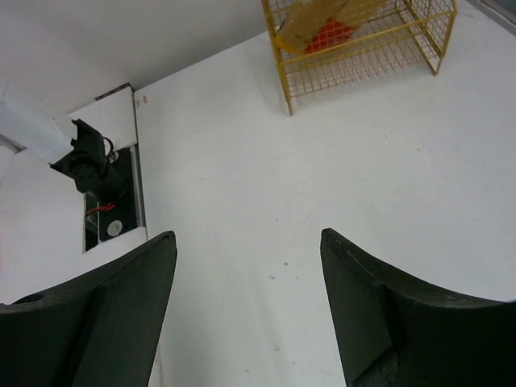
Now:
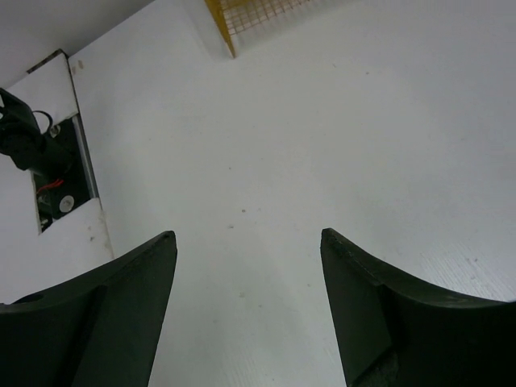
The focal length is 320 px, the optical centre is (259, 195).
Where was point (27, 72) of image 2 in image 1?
[95, 99]
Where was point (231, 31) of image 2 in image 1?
[292, 93]
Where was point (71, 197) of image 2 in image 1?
[120, 223]
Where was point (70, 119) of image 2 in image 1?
[128, 148]
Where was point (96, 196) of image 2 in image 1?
[143, 225]
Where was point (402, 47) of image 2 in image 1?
[455, 132]
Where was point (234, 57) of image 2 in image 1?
[290, 115]
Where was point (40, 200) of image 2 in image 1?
[88, 219]
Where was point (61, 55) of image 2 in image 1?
[128, 88]
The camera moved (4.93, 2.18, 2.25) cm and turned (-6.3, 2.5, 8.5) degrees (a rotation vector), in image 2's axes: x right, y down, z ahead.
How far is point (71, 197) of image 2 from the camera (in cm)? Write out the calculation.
Match in image 1: (120, 223)
Lens distortion: small
Corrected for the turn = (120, 223) rotated by (6.3, -2.5, -8.5) degrees = (107, 210)
Parallax in x = 107 − 71 = 36 px
Pixels from centre = 107 − 259 = -152 px
Depth = (focal length × move right − pixels from centre × move ahead) / parallax = (320 × 4.93 − (-152) × 2.25) / 36 = (1577.6 − (-342)) / 36 = 1919.6 / 36 = 53.3 cm
